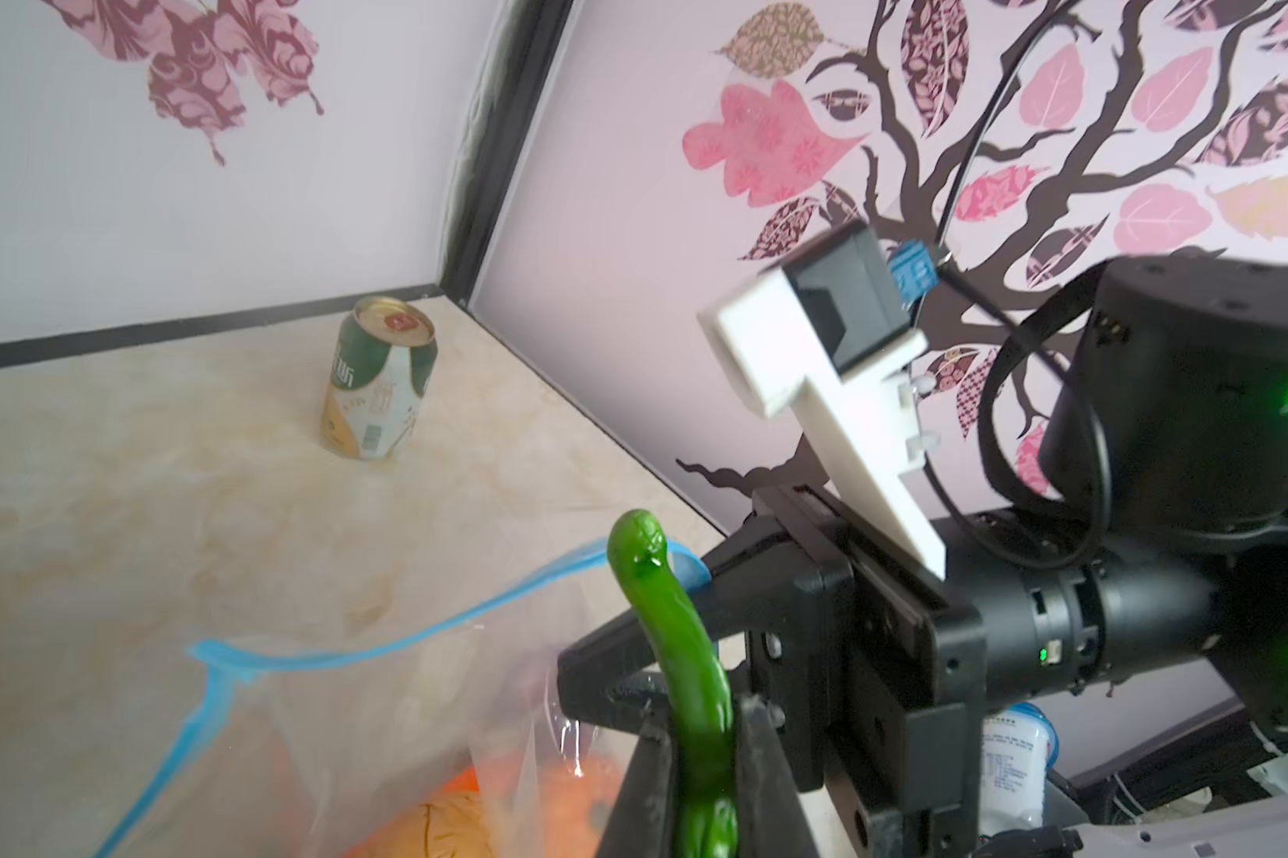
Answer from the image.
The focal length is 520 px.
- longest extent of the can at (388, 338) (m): 0.122
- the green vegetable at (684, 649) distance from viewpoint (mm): 83
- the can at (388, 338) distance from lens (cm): 37.8
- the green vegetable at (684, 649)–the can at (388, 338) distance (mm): 384
